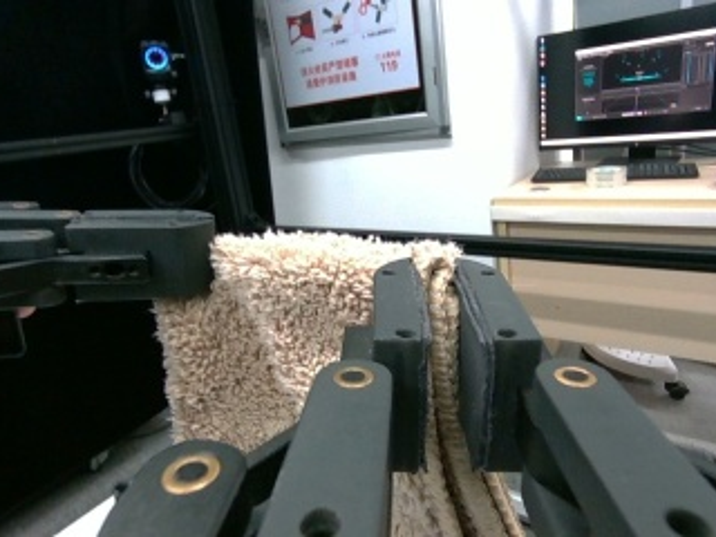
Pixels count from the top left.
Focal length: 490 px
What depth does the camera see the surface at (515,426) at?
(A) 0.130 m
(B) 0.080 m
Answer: B
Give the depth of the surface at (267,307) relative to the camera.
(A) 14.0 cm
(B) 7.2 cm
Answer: A
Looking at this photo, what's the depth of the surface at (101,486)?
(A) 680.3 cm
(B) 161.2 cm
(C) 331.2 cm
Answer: B
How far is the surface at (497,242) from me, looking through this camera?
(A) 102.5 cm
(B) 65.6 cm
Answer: A
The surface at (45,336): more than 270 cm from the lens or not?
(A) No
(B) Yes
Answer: A
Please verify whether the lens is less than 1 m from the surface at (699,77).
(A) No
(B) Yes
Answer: A
